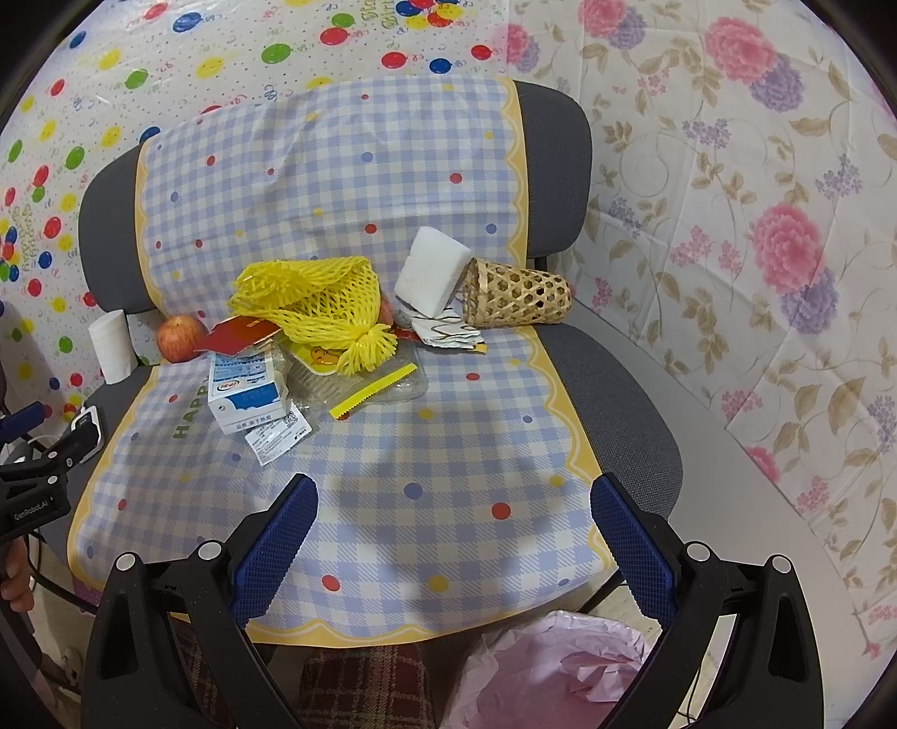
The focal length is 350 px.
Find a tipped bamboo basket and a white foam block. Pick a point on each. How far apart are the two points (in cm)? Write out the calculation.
Tipped bamboo basket: pixel (516, 292), depth ≈ 41.8 cm
White foam block: pixel (432, 272), depth ≈ 41.7 cm
Difference in the image plane ≈ 10.8 cm
Depth difference = 41.8 - 41.7 = 0.1 cm
Total distance = √(difference in the image plane² + depth difference²) = √(10.8² + 0.1²) = 10.8 cm
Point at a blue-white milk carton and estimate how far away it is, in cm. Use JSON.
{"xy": [244, 393], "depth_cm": 24.8}
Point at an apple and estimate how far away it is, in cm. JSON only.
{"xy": [180, 338], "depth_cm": 38.7}
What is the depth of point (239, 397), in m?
0.247
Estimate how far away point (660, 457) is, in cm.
29.5
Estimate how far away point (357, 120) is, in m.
0.336
